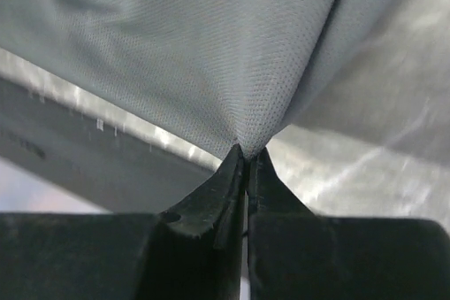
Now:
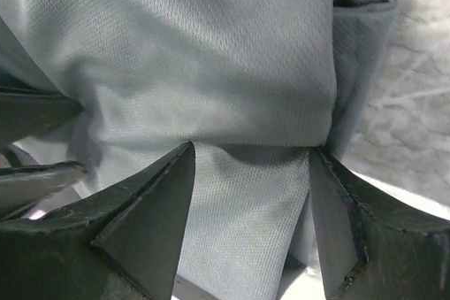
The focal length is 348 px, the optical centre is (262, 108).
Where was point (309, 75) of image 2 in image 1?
moved
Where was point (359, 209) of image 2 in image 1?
on the gripper
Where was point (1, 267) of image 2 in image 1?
on the gripper
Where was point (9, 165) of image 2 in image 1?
out of view
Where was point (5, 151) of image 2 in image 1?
out of view
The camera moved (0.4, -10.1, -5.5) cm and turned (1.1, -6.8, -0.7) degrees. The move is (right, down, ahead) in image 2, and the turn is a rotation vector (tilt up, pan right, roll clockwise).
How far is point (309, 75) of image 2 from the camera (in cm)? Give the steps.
In image 1: it moved, so can't triangulate
Depth ≈ 10.9 cm
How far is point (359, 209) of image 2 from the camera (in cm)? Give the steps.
In image 1: it moves with the camera, so can't triangulate
Depth ≈ 8.0 cm
